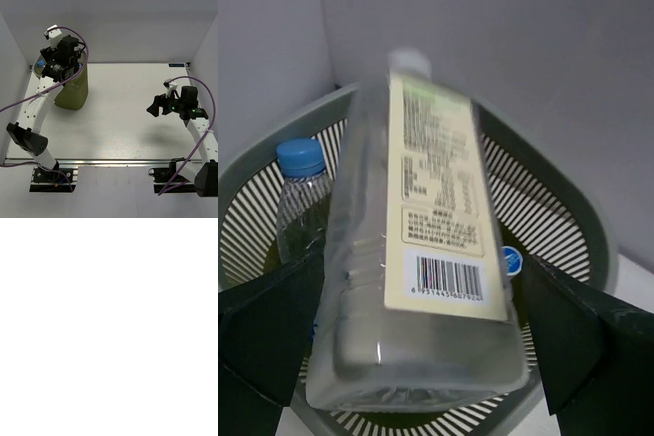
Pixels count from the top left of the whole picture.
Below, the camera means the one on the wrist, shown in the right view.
### Align with the blue-capped bottle at [299, 181]: left or right?
Left.

### how much further does the gripper need to advance to be level with the blue-capped bottle at [299, 181]
Around 10.8 cm.

